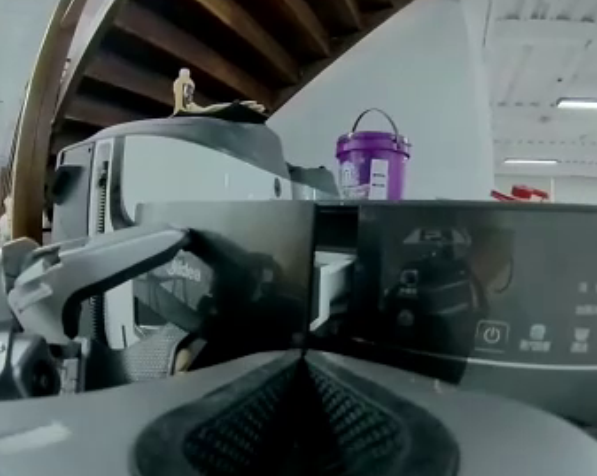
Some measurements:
Operator: Any purple bucket in view? Yes or no?
Robot: Yes
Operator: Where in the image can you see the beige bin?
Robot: This image doesn't seem to have a beige bin in it.
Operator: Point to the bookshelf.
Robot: I don't see the bookshelf anywhere in the frame.
Operator: For the spot at 303,11 and the spot at 289,91, whose distance to the camera is larger? Answer in a sentence.
Robot: The spot at 289,91 is further.
